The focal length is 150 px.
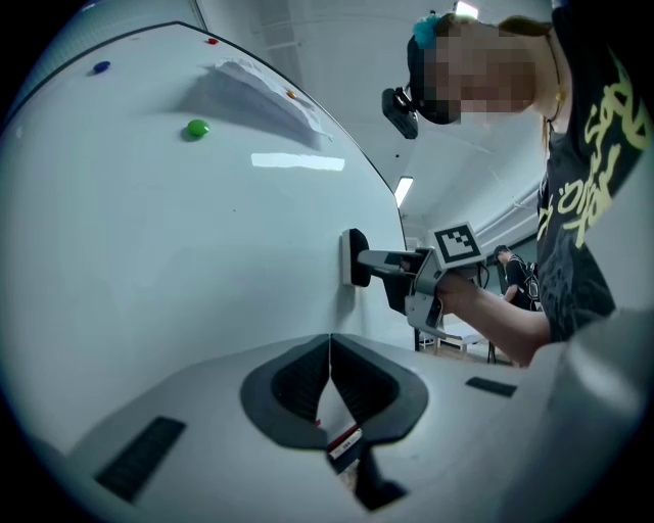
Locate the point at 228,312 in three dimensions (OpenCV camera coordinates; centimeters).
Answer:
(-10.0, 5.2, 13.5)

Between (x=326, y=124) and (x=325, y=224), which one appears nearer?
(x=325, y=224)

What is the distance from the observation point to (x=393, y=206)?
73.9cm

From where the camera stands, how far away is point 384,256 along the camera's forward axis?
0.239m

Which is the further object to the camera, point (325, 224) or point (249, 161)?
point (325, 224)

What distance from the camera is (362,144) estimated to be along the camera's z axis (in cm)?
217.3

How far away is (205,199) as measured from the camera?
135 millimetres

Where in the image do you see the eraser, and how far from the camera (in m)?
[354, 257], 0.284 m

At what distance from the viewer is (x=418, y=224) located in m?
3.833

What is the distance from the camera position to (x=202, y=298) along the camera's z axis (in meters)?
0.120

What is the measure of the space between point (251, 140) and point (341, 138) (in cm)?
38.6

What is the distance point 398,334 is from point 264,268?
18.30 inches

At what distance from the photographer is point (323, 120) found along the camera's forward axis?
1.275 feet

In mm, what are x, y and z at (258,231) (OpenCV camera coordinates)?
(-86, -35, 178)

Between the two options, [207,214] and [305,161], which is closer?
[207,214]

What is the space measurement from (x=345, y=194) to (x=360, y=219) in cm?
7.4

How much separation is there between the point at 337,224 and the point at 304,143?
0.196m

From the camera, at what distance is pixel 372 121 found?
5.796ft
